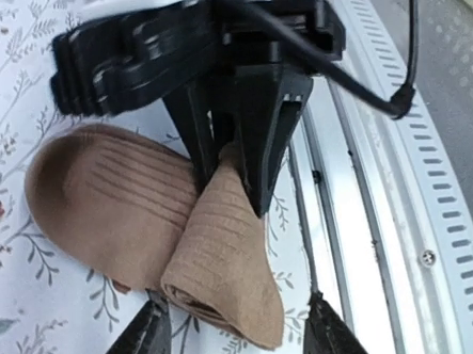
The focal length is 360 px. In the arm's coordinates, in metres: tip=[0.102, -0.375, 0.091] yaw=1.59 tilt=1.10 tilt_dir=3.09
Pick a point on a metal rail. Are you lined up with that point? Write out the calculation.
Metal rail: at (383, 170)
Going straight down, the gripper lands at: (215, 339)
Gap right in the image ≈ 0.112 m
Gap up in the image ≈ 0.105 m
Image right, in the arm's axes = (cos(yaw), sin(yaw)) = (cos(1.59), sin(1.59)) = (-0.019, 1.000)
Image up, in the arm's axes = (-sin(yaw), cos(yaw)) = (-1.000, -0.019)
Move = gap right × image right + gap up × image up = 0.112 × (-0.019, 1.000) + 0.105 × (-1.000, -0.019) = (-0.107, 0.110) m
Goal = tip + move = (0.102, -0.375) + (-0.107, 0.110) = (-0.005, -0.265) m
Distance to move = √((-0.107)² + 0.110²) = 0.153 m
Lined up (within 0.02 m)? 0.153 ≥ 0.02, so no
